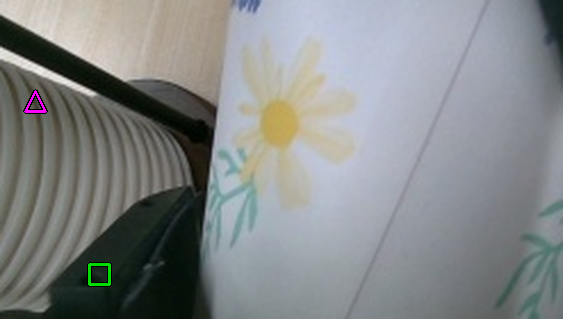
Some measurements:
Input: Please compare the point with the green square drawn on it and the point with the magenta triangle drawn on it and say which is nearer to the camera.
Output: the point with the green square drawn on it
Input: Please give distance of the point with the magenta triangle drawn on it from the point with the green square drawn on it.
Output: 86mm
